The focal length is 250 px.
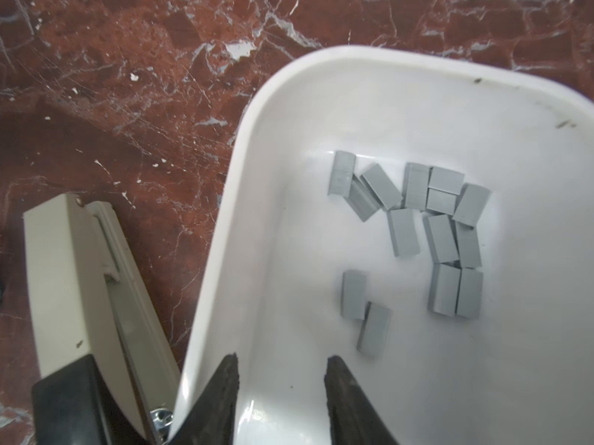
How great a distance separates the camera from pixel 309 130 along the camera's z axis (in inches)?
5.90

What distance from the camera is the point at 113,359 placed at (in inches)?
4.21

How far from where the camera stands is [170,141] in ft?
0.544

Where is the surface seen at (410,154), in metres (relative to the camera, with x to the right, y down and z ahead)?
(0.071, -0.040, 0.166)

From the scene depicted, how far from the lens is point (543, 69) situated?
194 mm

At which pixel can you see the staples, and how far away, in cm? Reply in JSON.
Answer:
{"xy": [440, 236], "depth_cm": 16.2}

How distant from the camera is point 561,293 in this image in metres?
0.132

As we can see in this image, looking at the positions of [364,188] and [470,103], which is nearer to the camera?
[470,103]

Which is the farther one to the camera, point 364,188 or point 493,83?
point 364,188

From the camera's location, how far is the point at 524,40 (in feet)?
0.646

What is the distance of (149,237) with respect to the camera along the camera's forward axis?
0.154 m

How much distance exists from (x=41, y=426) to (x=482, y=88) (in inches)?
8.69

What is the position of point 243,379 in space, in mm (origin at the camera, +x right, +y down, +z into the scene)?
(-31, 84, 140)

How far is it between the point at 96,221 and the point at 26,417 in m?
0.112

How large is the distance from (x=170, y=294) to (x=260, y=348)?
63 mm

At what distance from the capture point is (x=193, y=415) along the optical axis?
6.3 centimetres

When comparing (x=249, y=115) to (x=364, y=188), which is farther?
(x=364, y=188)

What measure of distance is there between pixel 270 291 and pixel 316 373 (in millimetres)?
51
